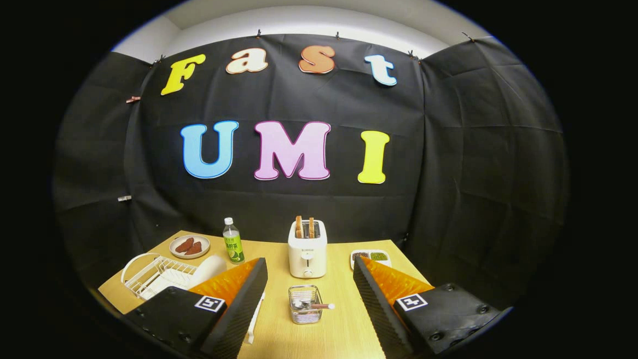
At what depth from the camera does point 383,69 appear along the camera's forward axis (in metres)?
0.823

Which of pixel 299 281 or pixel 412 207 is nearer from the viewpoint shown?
pixel 299 281

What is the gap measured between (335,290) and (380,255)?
254mm

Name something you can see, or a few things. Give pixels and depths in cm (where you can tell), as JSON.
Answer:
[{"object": "green-labelled bottle", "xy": [232, 241], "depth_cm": 52.4}, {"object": "white divided dish", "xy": [370, 256]}, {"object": "white plate", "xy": [208, 268]}, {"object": "white toaster", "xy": [308, 248], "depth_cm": 47.2}, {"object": "small wire basket", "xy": [306, 306]}, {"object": "white wire dish rack", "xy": [158, 276]}]

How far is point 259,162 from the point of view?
2.509ft

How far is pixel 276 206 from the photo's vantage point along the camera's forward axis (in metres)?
0.796

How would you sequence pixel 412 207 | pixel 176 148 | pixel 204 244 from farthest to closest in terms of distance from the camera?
1. pixel 412 207
2. pixel 176 148
3. pixel 204 244

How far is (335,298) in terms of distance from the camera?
1.314ft

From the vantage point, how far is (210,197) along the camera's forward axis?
74.8 cm

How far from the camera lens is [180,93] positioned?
0.659 m

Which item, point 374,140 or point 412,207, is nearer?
point 374,140

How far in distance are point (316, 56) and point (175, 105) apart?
83.2 centimetres

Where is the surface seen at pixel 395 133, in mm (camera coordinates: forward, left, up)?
(860, -406, 284)

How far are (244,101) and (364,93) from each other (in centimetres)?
59.7

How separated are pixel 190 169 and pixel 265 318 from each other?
0.799 m

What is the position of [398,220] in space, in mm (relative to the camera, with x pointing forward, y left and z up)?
(917, -447, -258)

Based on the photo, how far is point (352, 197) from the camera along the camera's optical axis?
85.2 cm

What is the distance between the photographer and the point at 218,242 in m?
0.688
